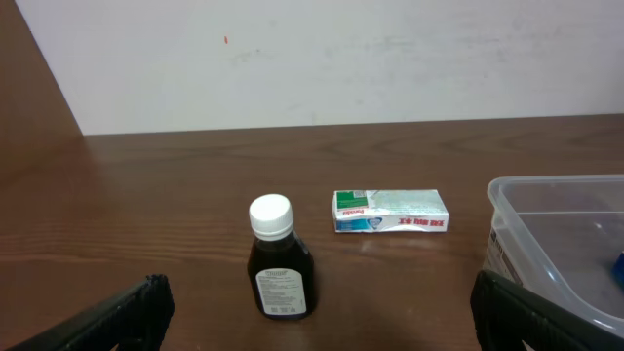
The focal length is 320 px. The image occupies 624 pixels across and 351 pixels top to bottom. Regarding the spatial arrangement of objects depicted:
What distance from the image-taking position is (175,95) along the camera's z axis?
0.594 m

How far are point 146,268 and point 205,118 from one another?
1.167 feet

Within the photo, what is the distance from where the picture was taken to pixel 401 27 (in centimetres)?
50.4

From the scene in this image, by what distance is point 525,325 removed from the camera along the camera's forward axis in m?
0.071

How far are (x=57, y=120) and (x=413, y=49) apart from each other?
672mm

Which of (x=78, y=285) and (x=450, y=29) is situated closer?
(x=78, y=285)

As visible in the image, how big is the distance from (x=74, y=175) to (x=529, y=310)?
0.629 metres

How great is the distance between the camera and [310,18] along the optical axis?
50.5cm

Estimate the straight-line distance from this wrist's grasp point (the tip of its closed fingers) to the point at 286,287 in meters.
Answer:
0.159

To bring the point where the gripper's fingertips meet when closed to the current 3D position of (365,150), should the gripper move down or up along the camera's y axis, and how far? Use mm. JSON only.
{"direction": "up", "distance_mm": 74}

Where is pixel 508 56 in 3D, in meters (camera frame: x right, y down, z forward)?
(0.318, -0.197, 0.514)

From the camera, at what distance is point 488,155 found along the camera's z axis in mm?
471

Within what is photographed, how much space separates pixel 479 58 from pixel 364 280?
43.1 cm

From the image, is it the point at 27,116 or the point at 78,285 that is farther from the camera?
the point at 27,116

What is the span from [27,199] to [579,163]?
79.7 cm

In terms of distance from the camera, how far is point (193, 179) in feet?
1.557

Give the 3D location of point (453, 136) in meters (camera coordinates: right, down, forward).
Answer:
(0.233, -0.065, 0.527)

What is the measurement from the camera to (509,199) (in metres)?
0.249

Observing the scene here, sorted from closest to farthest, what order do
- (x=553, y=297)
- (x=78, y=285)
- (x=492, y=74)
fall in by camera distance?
(x=553, y=297)
(x=78, y=285)
(x=492, y=74)

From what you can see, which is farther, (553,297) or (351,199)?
(351,199)

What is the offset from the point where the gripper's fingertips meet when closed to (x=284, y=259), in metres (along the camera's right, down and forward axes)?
(-0.021, 0.028, 0.137)

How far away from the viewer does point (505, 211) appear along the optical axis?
0.215 m

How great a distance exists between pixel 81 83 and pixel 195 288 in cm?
52.2

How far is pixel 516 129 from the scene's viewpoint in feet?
1.756

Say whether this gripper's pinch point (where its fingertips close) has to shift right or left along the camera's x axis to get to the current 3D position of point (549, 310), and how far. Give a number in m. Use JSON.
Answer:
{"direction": "right", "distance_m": 0.051}

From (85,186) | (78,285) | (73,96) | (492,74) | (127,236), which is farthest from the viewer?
(73,96)

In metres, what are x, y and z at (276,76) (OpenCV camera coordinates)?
(-0.068, -0.176, 0.560)
